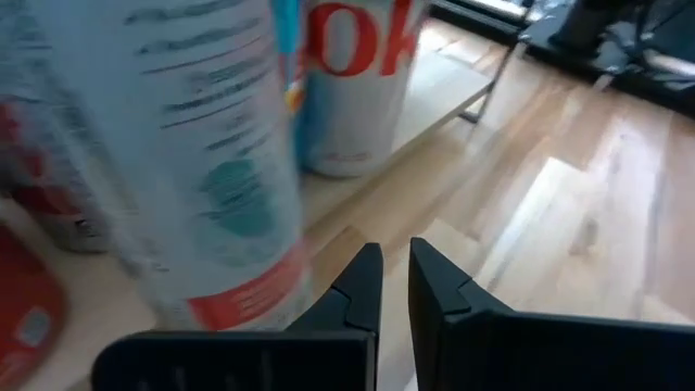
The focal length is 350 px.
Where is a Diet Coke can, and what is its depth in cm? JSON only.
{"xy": [363, 32], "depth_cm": 13.0}
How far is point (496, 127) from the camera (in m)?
0.35
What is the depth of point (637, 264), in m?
0.25
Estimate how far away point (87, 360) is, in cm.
13.0
